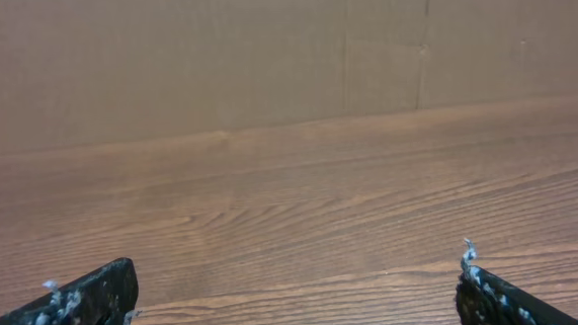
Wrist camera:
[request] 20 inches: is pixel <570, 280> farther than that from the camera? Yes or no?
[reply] no
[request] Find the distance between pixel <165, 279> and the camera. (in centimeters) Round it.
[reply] Close to 32 centimeters.
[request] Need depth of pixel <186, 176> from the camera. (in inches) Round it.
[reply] Somewhere near 19 inches.
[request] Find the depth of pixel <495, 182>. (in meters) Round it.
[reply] Roughly 0.41 meters.
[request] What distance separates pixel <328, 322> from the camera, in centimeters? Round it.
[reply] It's roughly 27 centimeters from the lens.
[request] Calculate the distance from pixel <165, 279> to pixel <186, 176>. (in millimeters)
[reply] About 195 millimeters, straight-line.
